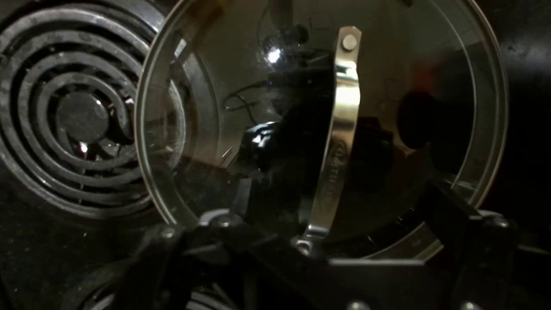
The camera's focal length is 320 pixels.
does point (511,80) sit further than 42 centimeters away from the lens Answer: No.
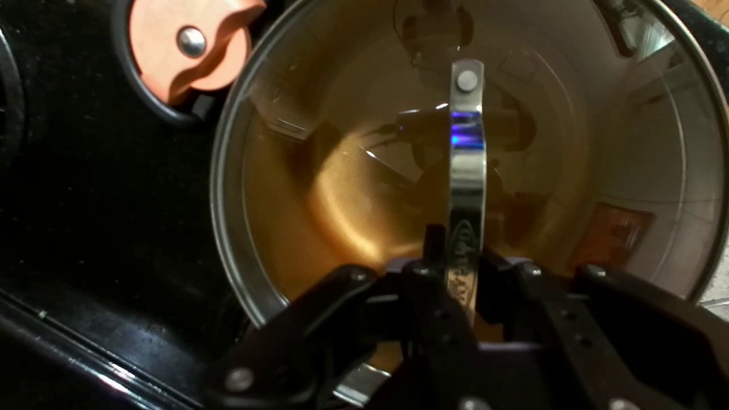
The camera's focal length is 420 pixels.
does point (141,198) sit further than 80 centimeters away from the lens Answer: No.
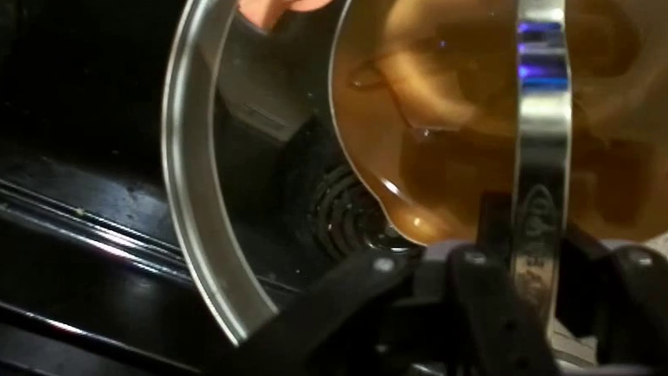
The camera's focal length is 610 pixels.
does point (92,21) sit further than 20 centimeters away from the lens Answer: Yes.
